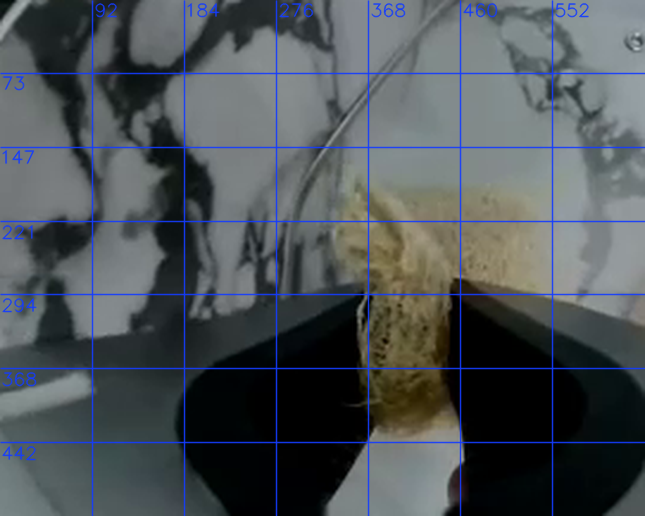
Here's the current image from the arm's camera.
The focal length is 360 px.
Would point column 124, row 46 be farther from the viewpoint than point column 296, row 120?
no
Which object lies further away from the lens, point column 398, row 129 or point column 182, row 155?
point column 398, row 129
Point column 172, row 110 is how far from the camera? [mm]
87
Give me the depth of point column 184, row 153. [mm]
95
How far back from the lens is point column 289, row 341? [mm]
84
